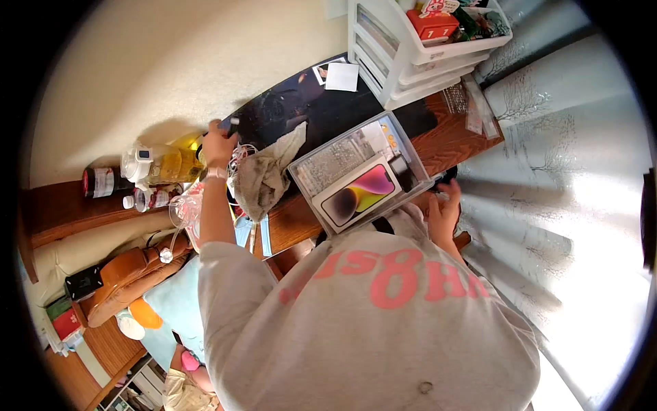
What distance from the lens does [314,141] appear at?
19.29 inches

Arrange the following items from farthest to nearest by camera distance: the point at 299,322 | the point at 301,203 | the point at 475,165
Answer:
the point at 475,165, the point at 301,203, the point at 299,322

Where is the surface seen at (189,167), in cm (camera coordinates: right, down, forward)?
(-40.4, -13.9, 44.8)

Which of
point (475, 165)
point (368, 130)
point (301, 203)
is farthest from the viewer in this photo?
point (475, 165)

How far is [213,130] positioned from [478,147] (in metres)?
0.672

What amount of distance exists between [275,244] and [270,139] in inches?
10.77

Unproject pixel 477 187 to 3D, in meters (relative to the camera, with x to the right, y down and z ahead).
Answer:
(0.773, -0.175, 0.973)

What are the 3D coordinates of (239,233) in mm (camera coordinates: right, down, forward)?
(-268, 38, 522)

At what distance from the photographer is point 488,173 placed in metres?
0.791

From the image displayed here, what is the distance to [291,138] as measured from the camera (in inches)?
18.57

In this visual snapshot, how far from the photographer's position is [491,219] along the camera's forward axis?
91.1cm

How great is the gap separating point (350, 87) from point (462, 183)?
3.308 feet

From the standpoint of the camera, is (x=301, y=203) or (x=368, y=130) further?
(x=301, y=203)

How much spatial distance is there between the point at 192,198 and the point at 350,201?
419mm

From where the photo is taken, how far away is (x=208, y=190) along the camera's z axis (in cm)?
34.5

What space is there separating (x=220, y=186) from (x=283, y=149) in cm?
18.2

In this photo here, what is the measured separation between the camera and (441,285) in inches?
8.65

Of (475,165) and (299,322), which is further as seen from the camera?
(475,165)

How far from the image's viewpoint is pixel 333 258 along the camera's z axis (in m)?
0.296

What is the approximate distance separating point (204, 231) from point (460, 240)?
56.59 inches

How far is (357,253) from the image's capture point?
0.960ft

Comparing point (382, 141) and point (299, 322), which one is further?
point (382, 141)

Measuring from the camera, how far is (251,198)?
0.436 metres
